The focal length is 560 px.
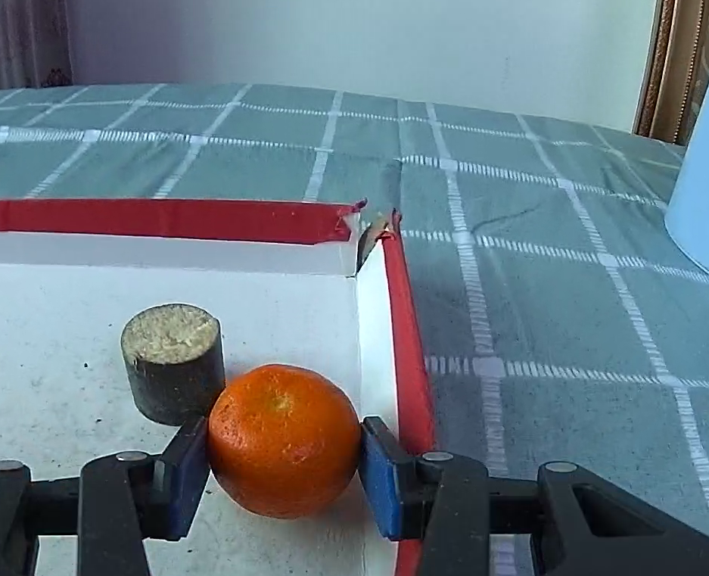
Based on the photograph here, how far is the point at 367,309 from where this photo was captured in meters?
0.23

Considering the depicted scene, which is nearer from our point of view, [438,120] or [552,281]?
[552,281]

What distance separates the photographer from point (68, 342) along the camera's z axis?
20.8cm

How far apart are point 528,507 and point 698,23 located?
0.87 metres

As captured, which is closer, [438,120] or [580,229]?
[580,229]

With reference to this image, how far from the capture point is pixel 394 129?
45.2cm

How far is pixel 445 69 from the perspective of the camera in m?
0.95

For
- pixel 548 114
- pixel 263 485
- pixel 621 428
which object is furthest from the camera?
pixel 548 114

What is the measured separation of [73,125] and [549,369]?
1.341 feet

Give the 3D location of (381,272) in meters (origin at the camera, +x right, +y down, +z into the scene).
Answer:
(0.011, -0.006, 0.230)

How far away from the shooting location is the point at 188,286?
9.63 inches

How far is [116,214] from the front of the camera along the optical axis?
243 millimetres

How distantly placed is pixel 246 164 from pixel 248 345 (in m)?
0.18

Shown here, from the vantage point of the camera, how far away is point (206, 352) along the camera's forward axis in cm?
16.9

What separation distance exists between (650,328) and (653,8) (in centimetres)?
77.3

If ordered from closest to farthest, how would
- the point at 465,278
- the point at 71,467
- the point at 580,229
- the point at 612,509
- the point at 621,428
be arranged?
the point at 612,509
the point at 71,467
the point at 621,428
the point at 465,278
the point at 580,229

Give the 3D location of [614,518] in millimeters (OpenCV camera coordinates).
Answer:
(41, 35, 76)

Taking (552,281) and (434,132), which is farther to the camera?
(434,132)

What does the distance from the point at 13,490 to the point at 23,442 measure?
11.4 cm

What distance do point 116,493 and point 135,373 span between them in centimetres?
9.7

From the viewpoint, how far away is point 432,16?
0.90m

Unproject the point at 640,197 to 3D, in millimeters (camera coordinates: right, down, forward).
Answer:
(225, -69, 399)

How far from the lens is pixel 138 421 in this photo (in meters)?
0.18
